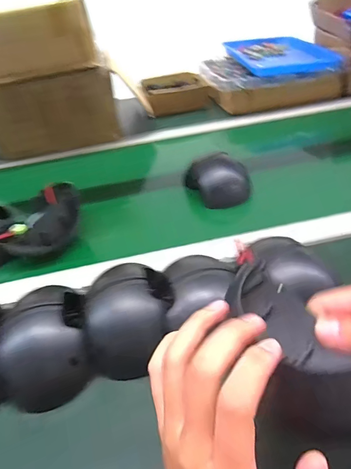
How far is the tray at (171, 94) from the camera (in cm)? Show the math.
Opposite edges: (145, 99), (209, 87)
Physical span ≈ 20.3 cm
Span in pixels = √((209 − 145)² + (99 − 87)²) = 65 px
Focal length ≈ 330 px
Depth = focal length × physical span / span in pixels = 330 × 20.3 / 65 = 103.1 cm
